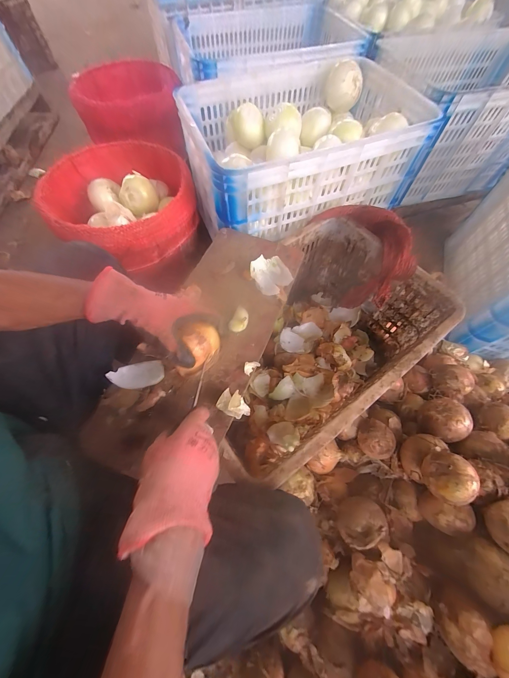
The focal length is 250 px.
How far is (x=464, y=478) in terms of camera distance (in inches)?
16.11

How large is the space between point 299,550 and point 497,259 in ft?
2.727

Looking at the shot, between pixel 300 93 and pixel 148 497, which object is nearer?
pixel 148 497

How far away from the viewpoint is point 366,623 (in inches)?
16.72

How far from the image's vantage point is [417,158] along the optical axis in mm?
592

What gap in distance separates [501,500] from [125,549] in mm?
579

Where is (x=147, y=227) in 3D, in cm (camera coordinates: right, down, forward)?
(-21.0, -21.8, 48.9)

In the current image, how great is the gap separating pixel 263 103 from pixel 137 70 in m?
0.497

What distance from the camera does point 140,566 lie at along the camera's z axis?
7.23 inches

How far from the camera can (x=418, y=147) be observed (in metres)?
0.556

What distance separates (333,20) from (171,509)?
1.343 meters

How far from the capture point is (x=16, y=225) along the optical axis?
1058mm

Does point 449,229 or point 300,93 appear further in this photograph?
point 449,229

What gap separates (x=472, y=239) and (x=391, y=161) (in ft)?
1.513

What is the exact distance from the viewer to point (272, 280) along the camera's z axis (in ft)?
1.638

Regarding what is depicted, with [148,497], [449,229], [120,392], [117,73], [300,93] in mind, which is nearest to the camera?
[148,497]

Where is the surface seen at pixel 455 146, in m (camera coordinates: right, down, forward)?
(0.561, -0.536, 0.695)

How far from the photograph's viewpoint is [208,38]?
81.1 centimetres

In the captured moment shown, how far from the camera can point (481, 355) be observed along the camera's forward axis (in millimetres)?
705

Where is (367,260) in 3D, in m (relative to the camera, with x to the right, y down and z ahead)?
(0.270, -0.187, 0.593)

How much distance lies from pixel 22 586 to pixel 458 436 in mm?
675

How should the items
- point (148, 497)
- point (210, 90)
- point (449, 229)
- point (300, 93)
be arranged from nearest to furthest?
point (148, 497) < point (210, 90) < point (300, 93) < point (449, 229)

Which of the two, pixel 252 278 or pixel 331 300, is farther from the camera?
pixel 331 300
